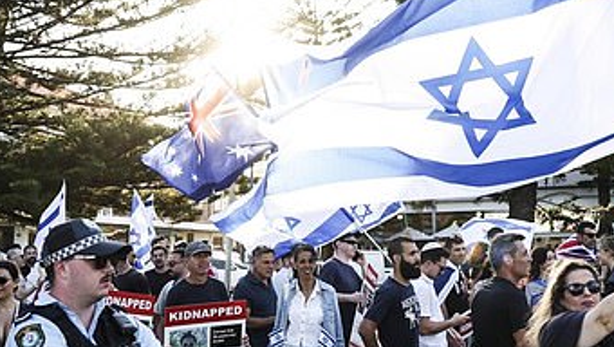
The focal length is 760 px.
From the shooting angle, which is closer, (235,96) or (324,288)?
(324,288)

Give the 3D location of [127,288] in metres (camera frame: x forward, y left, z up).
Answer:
(8.32, 1.91, -1.23)

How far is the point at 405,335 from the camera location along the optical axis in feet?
18.0

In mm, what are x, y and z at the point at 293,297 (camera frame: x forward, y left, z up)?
(6153, 105, -1000)

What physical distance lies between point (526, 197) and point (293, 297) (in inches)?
585

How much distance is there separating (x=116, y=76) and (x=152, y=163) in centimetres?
1094

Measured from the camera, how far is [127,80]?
67.1 feet

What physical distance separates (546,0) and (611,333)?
2.16 meters

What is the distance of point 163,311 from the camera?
270 inches

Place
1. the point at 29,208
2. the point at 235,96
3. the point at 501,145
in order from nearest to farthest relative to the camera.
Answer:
the point at 501,145 → the point at 235,96 → the point at 29,208

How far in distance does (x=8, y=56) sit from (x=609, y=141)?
1723 centimetres

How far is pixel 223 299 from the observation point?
7.06 m

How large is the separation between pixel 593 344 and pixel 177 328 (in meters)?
4.12

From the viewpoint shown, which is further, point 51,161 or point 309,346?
point 51,161

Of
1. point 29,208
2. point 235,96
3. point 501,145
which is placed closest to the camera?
point 501,145

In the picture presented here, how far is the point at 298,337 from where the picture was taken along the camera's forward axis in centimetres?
590

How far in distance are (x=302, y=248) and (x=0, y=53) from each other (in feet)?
47.8

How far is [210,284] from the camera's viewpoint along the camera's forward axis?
704 cm

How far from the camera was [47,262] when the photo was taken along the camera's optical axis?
286 cm

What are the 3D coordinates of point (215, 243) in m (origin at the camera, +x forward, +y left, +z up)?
(50.79, 5.95, -4.60)

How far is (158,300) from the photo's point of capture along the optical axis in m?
7.82

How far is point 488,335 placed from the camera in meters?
4.69
